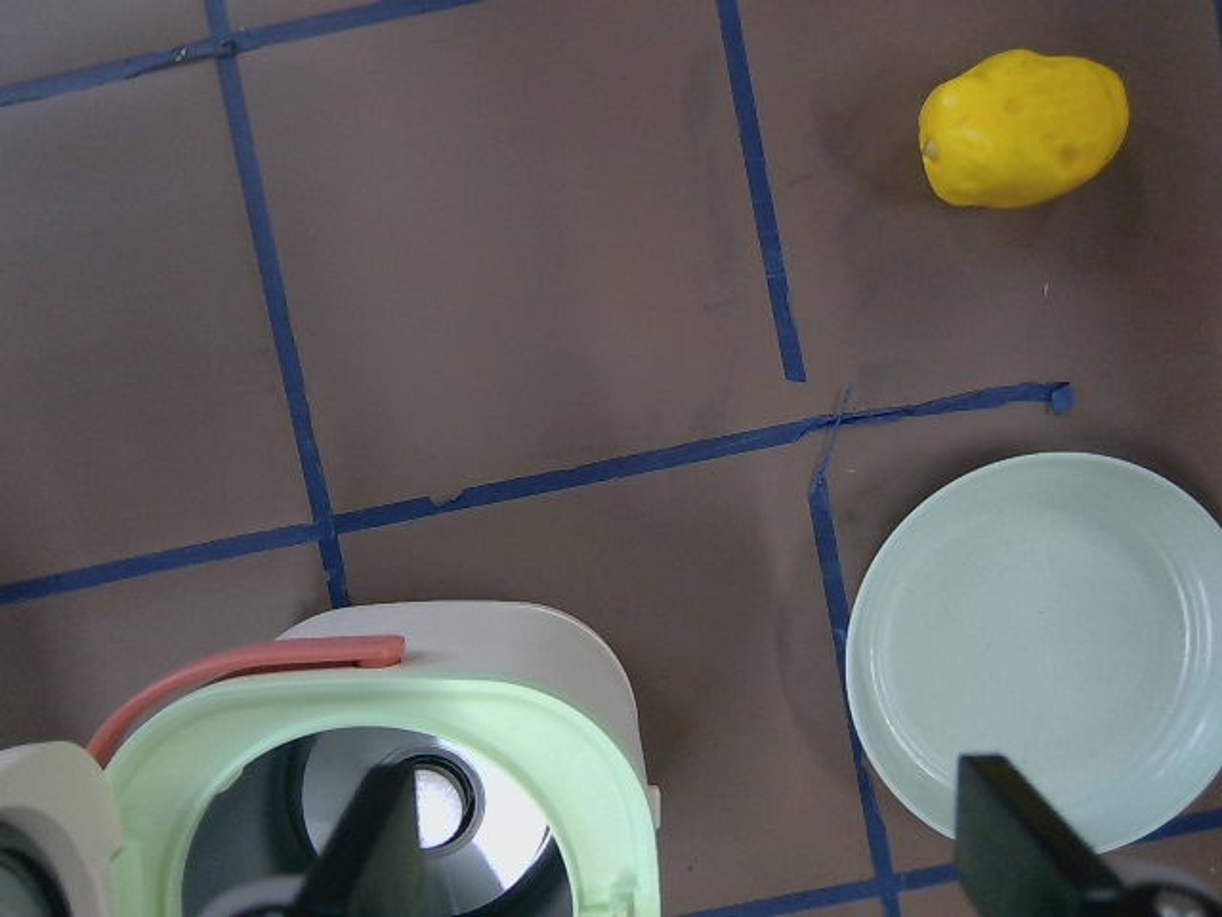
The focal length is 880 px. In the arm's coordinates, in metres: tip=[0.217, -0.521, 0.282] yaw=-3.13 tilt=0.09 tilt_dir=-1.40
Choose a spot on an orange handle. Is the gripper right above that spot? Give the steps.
Orange handle: pixel (379, 650)
Spot straight below the gripper: (649, 569)
Error right in the image ≈ -0.096 m
Error up in the image ≈ -0.007 m
Image right, in the arm's axes = (cos(yaw), sin(yaw)) = (cos(-3.13), sin(-3.13)) = (-1.000, -0.012)
Image up, in the arm's axes = (-sin(yaw), cos(yaw)) = (0.012, -1.000)
Move = error right × image right + error up × image up = -0.096 × (-1.000, -0.012) + (-0.007) × (0.012, -1.000) = (0.096, 0.008) m
New position = tip + move = (0.217, -0.521) + (0.096, 0.008) = (0.313, -0.513) m
Distance to move = √(0.096² + 0.008²) = 0.096 m
Lined up (within 0.02 m)? 0.096 ≥ 0.02, so no
